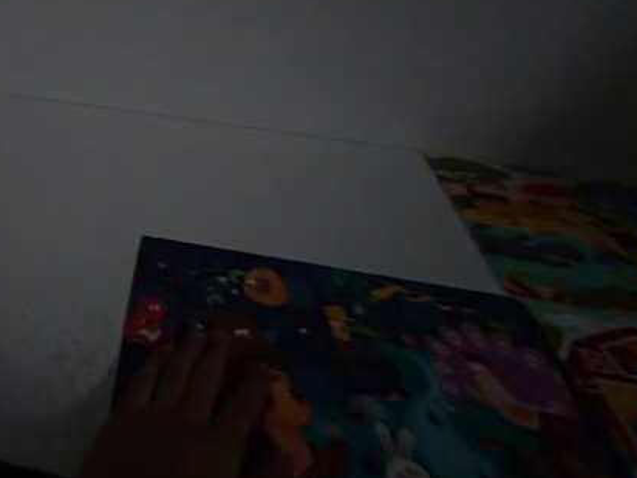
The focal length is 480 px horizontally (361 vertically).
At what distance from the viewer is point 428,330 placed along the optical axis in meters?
0.495

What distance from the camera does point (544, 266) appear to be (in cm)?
60.4

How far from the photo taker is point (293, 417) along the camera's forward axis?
0.397 meters

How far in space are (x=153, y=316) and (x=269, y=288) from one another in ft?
0.345

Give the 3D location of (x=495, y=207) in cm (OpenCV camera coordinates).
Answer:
(16.9, -5.3, 64.9)

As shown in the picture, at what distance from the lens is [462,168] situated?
27.32 inches

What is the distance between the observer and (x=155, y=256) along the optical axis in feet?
1.435

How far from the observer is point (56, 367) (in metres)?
0.348

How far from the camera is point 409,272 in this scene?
0.534 m

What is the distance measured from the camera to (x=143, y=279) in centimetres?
41.7

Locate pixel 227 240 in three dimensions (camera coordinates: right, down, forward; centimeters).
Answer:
(-7.4, 0.8, 47.9)

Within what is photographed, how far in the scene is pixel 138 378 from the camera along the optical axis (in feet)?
1.174

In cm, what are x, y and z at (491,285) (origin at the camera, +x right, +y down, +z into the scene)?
(13.1, 4.2, 56.0)
